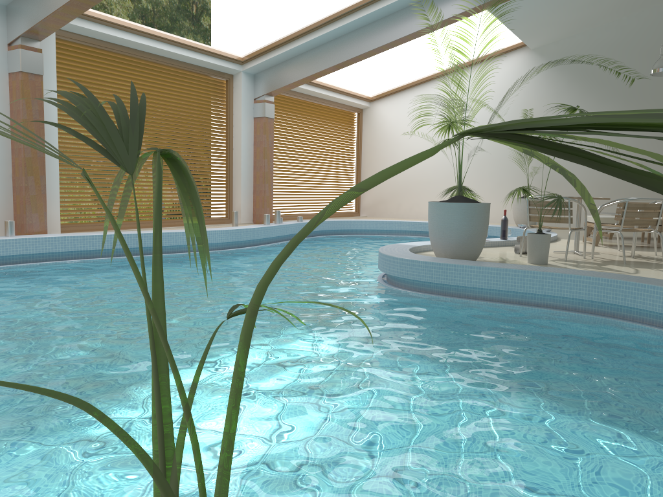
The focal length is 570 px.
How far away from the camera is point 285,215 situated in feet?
43.9

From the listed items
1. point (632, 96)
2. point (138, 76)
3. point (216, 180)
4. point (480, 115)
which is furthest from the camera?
point (480, 115)

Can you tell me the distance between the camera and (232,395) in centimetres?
32

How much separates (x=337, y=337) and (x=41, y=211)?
569 cm

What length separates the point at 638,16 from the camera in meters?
12.3

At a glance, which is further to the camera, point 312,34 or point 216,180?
point 216,180

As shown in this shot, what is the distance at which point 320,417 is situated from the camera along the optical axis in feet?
8.41

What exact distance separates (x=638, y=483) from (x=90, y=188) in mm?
8997

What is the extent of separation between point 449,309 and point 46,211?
5.83m

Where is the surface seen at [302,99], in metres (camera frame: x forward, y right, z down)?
(14.04, -0.72, -3.63)

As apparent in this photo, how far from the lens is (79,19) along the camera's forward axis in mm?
8427

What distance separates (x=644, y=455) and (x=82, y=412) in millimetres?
2357

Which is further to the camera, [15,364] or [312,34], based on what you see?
[312,34]

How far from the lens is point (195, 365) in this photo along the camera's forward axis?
3.27 metres

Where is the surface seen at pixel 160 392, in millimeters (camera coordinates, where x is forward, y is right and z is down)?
(346, -103, 87)

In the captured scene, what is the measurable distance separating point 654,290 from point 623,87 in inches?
389

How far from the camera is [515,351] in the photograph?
369 centimetres

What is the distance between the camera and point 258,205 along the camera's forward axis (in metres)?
12.0

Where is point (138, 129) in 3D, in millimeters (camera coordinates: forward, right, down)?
(396, -133, -82)

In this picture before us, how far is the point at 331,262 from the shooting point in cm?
800

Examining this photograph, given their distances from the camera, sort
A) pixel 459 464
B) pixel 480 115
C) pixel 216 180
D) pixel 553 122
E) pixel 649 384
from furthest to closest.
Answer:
1. pixel 480 115
2. pixel 216 180
3. pixel 649 384
4. pixel 459 464
5. pixel 553 122

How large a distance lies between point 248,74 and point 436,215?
22.9 ft

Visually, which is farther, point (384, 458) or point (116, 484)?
point (384, 458)
